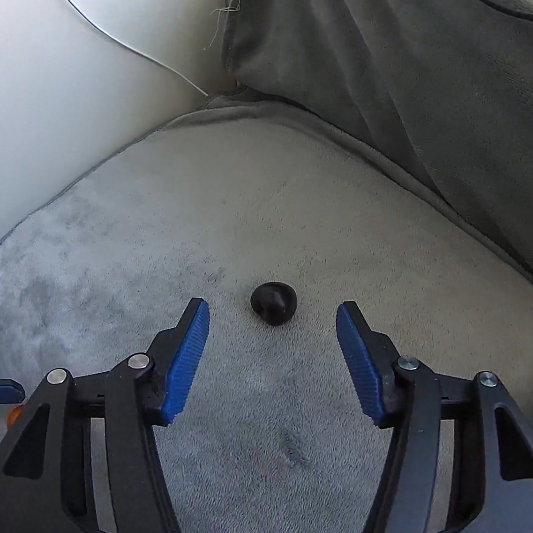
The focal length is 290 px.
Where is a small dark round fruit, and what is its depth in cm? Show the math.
Location: (273, 302)
Edges: (251, 304), (296, 304)
Size in pixels = 296 - 251 = 45 px
Actual size: about 2.5 cm
Distance = focal length * actual size / size in pixels = 290 * 2.5 / 45 = 16.1 cm
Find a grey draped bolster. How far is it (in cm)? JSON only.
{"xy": [455, 77], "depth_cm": 12.9}
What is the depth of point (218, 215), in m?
0.209
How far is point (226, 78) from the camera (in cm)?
31.3
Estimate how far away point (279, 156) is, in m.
0.248
